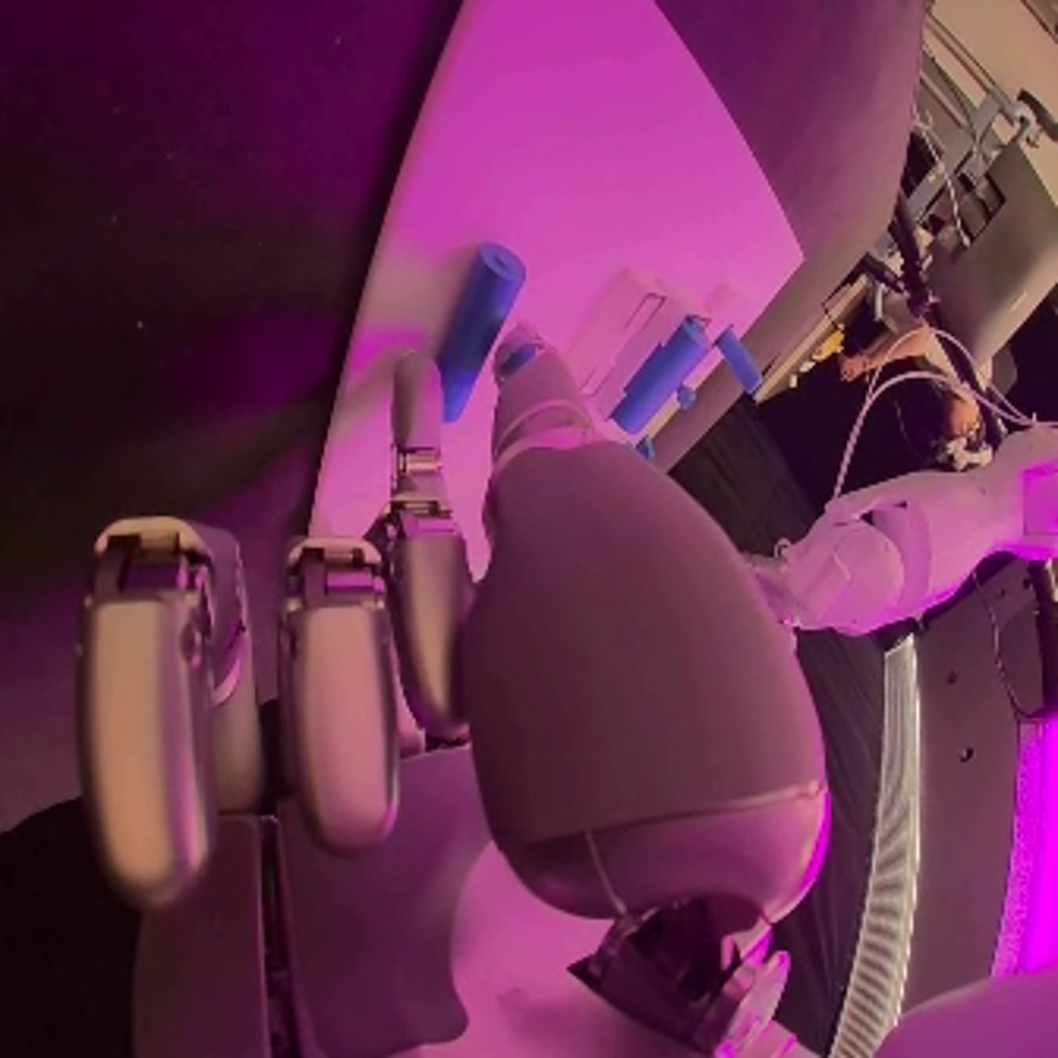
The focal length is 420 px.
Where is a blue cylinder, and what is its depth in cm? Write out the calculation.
Position in the image: (659, 379)
Edges: (617, 423), (700, 332)
Apparent span = √((700 − 617)² + (423 − 332)²) = 123 px
Physical span ≈ 5.8 cm
Distance from the camera = focal length × physical span / apparent span = 420 × 5.8 / 123 = 19.8 cm
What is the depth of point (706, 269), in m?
0.20
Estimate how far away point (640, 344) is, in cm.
18.4
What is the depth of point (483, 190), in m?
0.10
